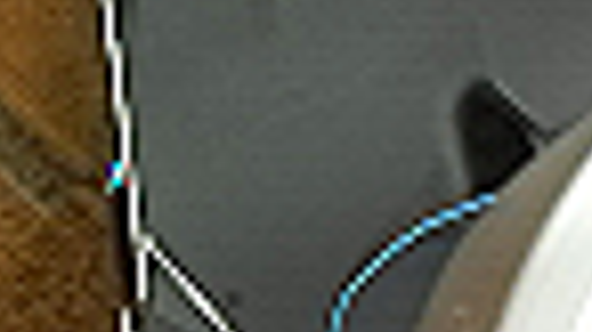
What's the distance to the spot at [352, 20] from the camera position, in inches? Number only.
17.6

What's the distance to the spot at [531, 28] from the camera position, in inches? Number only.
19.5

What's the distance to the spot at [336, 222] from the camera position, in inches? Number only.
16.6

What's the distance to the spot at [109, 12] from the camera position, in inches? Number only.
16.5

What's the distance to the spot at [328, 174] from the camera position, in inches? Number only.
16.8

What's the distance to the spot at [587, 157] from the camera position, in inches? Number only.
4.6

